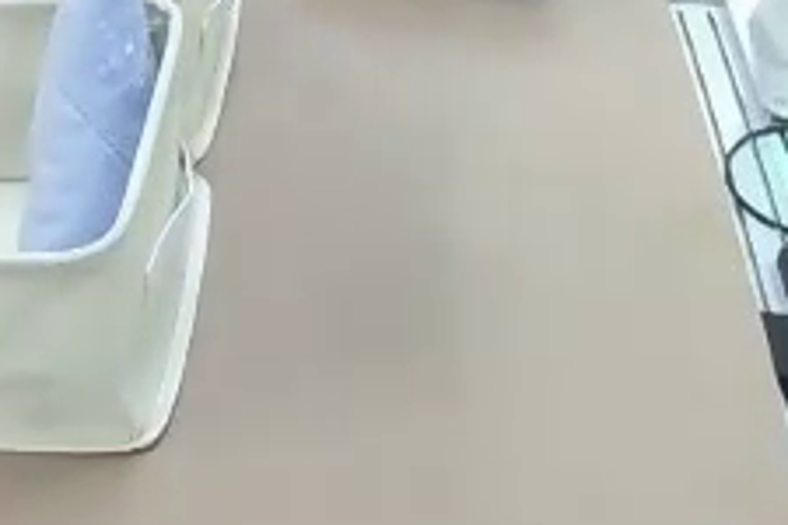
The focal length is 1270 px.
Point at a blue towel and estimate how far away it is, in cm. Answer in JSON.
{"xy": [96, 82], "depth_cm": 64.4}
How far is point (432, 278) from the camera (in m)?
0.724
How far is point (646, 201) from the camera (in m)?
0.758
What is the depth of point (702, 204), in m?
0.751
